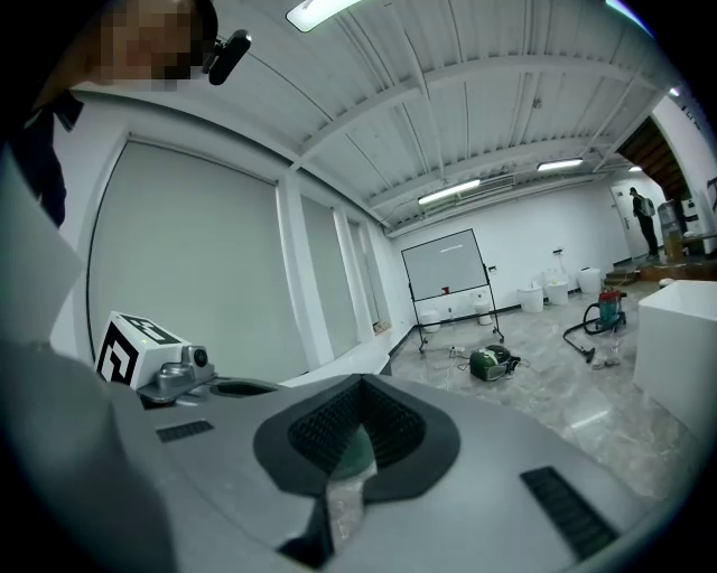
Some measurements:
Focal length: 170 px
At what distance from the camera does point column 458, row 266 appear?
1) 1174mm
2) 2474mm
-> 2) 2474mm
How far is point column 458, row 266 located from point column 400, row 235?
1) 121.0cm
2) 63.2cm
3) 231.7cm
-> 3) 231.7cm
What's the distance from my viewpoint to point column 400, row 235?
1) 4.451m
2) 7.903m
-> 1) 4.451m
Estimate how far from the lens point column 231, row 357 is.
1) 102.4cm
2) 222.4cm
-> 1) 102.4cm
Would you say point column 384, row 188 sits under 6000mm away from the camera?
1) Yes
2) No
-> 1) Yes
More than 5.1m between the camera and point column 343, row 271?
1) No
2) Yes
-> 1) No
